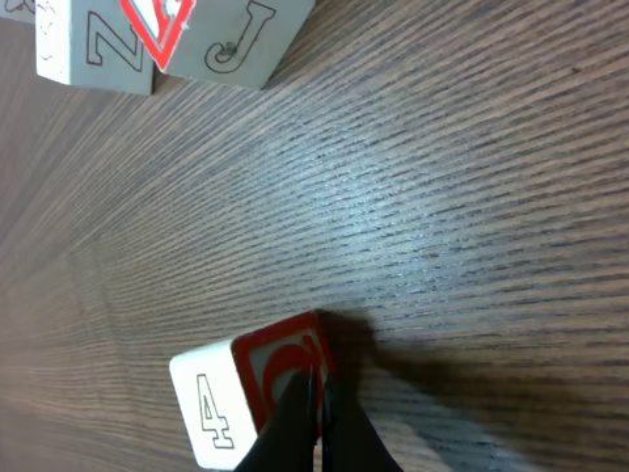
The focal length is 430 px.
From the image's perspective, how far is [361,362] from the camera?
108 millimetres

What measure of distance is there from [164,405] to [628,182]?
183 mm

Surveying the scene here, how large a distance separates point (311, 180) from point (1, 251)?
0.337 m

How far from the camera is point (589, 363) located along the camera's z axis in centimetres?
7.4

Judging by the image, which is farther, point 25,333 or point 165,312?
point 25,333

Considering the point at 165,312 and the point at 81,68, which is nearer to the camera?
the point at 81,68

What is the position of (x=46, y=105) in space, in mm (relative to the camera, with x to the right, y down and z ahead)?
(-149, -73, 236)

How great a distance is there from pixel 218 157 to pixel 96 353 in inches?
6.03

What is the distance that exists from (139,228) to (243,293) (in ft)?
0.225

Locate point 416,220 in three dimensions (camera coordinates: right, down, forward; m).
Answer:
(0.022, -0.003, 0.093)

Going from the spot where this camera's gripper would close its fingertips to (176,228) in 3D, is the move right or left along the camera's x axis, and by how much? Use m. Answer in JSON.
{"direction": "left", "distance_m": 0.052}

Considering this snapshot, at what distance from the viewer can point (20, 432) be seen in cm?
36.9

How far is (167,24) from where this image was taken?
0.094 m

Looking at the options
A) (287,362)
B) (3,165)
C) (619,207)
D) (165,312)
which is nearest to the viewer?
(619,207)

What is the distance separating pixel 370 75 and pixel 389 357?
0.066 m

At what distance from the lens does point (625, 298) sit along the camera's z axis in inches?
2.74

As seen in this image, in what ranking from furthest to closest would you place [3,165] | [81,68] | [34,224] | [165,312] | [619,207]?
[3,165], [34,224], [165,312], [81,68], [619,207]

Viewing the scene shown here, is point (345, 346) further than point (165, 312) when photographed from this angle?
No

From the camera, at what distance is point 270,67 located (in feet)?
0.373

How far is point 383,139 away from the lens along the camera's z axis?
96 millimetres

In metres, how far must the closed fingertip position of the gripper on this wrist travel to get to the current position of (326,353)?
0.017

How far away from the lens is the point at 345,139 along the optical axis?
0.339 ft

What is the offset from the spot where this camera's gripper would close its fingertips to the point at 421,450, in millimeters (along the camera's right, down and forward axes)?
(25, 16, 5)

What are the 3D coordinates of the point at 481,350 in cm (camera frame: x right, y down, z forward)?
(3.5, 2.4, 8.7)

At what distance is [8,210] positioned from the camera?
1.018 feet

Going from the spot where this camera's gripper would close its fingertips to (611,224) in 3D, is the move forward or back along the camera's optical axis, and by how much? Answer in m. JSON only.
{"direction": "back", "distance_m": 0.025}

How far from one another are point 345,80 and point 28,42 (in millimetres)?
236
